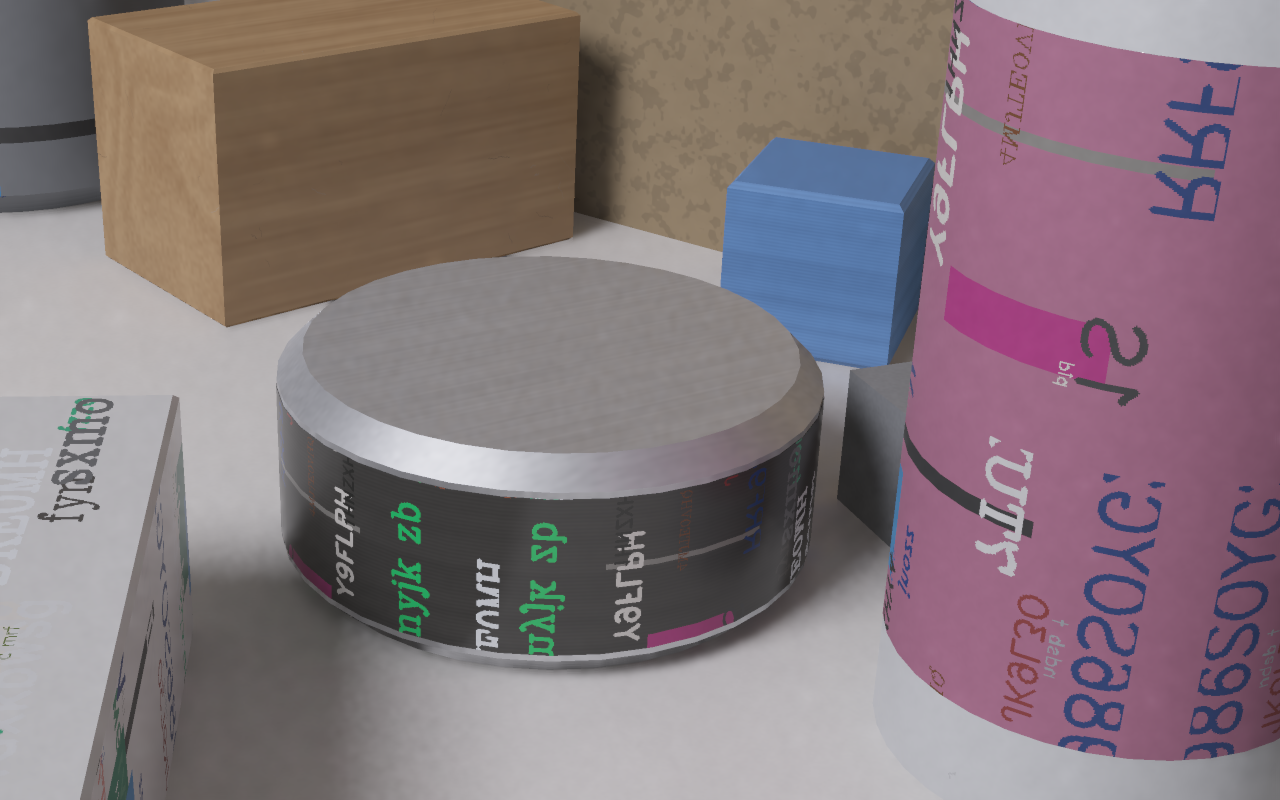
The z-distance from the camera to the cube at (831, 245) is 367 mm.
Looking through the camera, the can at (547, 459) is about 256 mm away.
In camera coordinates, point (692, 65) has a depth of 422 mm.
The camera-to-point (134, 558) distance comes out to 218 mm.
